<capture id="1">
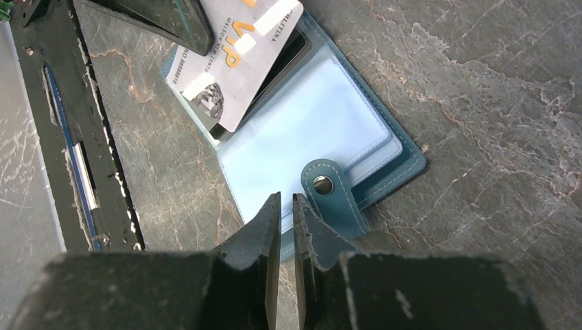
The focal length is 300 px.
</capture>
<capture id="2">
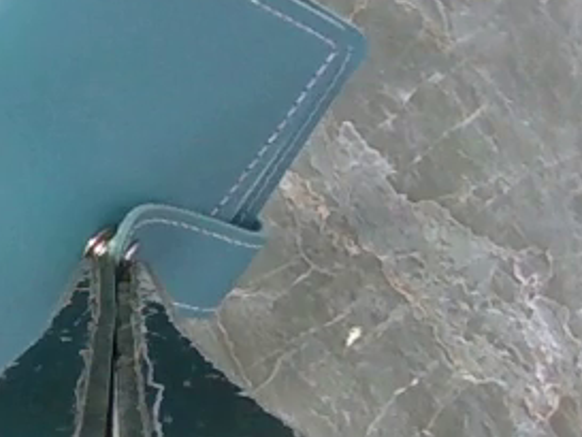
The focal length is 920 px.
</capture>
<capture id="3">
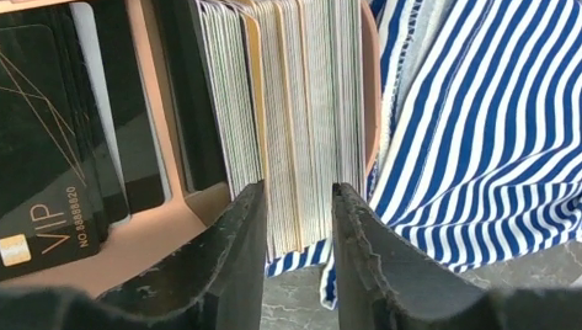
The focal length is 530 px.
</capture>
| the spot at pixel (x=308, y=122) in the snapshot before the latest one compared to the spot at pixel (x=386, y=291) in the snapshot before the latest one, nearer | The spot at pixel (x=308, y=122) in the snapshot before the latest one |
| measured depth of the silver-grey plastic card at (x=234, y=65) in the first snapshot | 16.5 cm |
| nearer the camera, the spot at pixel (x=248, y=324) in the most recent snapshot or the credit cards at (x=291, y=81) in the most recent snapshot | The spot at pixel (x=248, y=324) in the most recent snapshot |
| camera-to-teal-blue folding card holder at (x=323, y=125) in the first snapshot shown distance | 15.1 cm |
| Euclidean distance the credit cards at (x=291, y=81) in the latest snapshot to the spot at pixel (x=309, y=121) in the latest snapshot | 1.5 cm |
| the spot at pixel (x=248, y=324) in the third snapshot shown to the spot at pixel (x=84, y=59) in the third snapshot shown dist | 11.3 cm |
